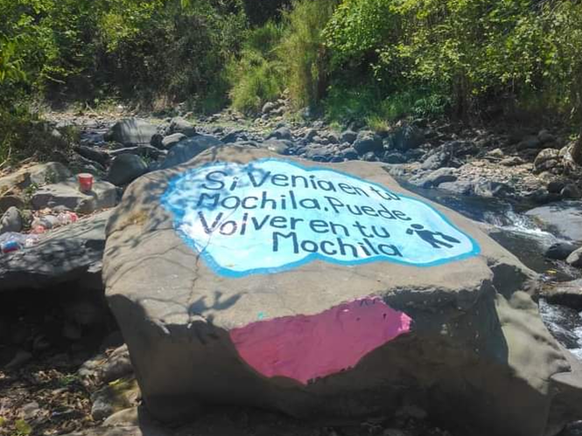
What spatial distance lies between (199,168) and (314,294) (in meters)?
1.69

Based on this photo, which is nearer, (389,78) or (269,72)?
(389,78)

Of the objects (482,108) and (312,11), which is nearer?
(482,108)

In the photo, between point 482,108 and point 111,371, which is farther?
point 482,108

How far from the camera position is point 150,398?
262 cm

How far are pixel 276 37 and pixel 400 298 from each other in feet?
50.6

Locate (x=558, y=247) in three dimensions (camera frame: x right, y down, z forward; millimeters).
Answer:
(2879, 320, 5854)

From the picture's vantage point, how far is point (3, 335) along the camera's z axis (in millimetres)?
3789

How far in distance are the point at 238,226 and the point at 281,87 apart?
12096mm

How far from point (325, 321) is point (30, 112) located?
7.52 m

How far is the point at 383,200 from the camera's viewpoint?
3676mm

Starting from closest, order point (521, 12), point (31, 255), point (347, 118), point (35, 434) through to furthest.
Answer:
point (35, 434), point (31, 255), point (521, 12), point (347, 118)

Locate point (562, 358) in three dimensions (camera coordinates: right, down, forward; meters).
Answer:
(1.43, 0.75, 2.87)

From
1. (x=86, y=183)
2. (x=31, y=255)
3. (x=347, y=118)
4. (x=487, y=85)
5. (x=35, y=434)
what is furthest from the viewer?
(x=347, y=118)

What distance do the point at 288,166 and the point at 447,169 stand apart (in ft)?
17.4

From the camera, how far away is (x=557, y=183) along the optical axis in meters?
7.63

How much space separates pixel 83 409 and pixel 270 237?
1469 mm

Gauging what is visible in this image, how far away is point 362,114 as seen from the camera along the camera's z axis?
1171cm

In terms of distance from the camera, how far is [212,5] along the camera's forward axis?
62.0ft

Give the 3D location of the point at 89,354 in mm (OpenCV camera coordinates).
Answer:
(-1360, 923, 3712)

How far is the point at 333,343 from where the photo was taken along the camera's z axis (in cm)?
243

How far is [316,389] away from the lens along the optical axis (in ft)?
8.38

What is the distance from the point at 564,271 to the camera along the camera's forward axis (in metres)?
5.50
